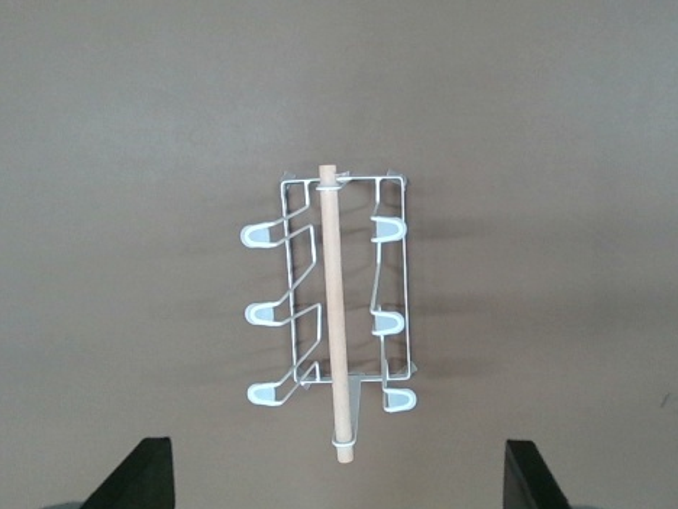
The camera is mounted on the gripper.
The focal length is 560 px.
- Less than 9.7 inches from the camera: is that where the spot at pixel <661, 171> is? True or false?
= false
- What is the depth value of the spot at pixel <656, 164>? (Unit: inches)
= 23.0
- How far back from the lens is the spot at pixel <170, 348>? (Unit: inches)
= 25.9
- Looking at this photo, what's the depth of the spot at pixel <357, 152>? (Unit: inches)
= 23.9
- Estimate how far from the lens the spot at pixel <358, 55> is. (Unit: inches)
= 23.3
